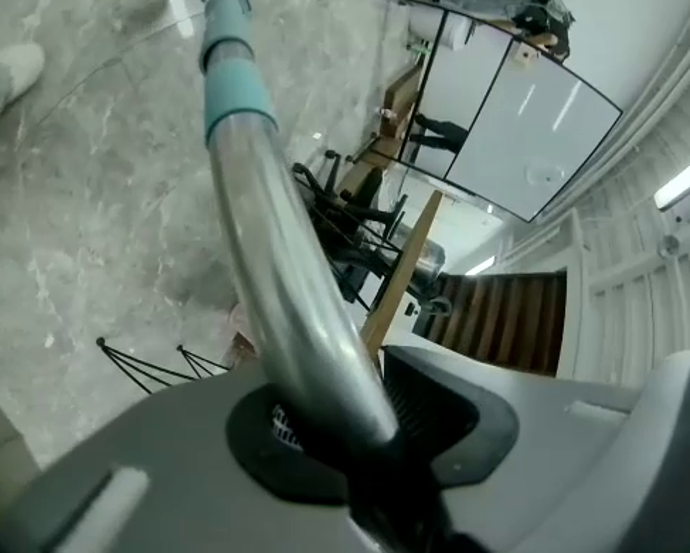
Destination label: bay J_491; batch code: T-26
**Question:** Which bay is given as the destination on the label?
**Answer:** The destination given on the label is bay J_491.

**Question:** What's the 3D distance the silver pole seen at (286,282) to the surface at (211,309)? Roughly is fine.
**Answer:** about 1.3 m

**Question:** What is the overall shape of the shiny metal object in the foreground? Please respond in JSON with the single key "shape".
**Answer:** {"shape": "long cylinder"}

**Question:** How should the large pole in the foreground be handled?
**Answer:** It should be gripped firmly around its shaft and moved slowly so that it does not strike the nearby furniture.

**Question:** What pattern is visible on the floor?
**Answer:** The floor has a grey, marble-like pattern with lighter veins.

